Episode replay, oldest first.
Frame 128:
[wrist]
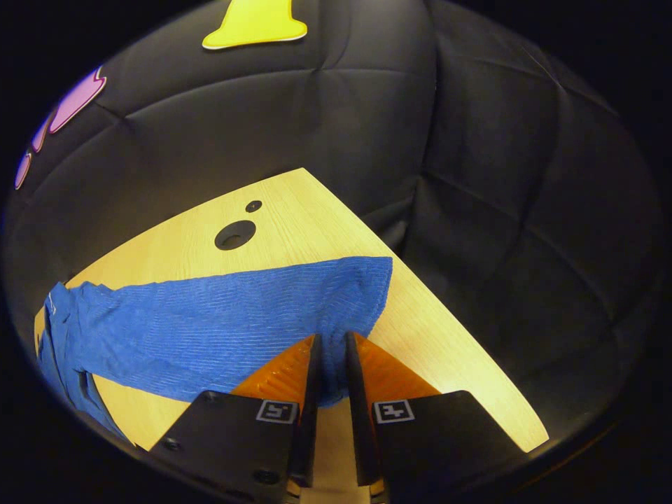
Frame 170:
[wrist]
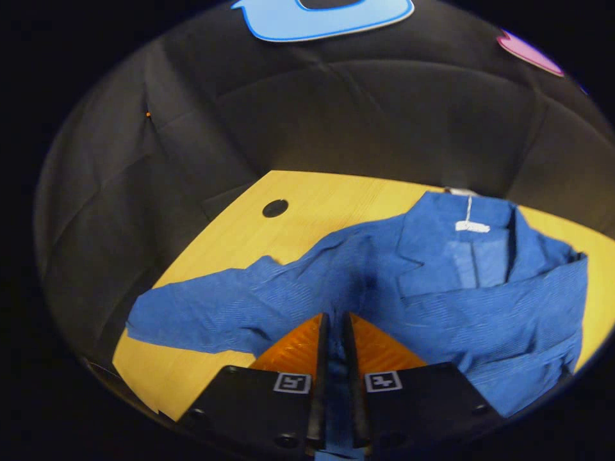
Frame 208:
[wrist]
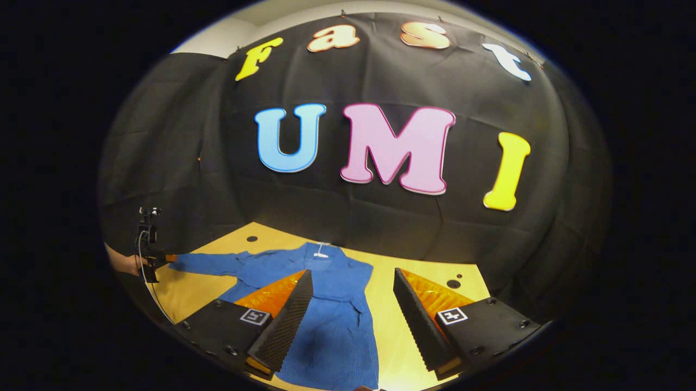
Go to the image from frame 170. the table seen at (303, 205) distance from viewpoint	36.5 centimetres.
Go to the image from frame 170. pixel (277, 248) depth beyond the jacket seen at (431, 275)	9.6 centimetres.
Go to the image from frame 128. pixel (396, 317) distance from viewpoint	17.1 centimetres.
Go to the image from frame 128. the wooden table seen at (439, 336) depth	15.3 centimetres.
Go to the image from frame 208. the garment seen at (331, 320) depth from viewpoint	33.7 centimetres.
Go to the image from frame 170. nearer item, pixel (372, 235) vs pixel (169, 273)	Pixel (372, 235).
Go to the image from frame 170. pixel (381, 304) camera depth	18.8 centimetres.
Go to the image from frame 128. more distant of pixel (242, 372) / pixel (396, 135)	Pixel (396, 135).
